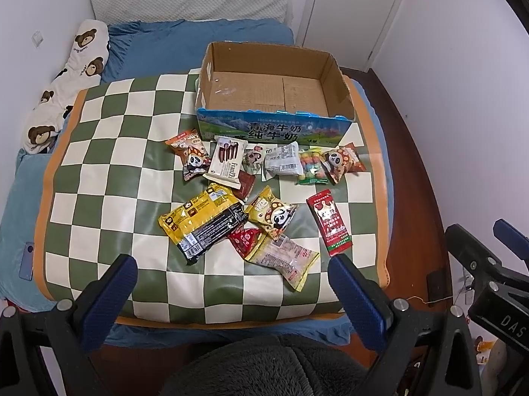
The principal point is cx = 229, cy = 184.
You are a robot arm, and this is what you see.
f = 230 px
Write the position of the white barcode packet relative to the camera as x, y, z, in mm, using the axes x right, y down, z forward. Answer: [110, -56, 508]
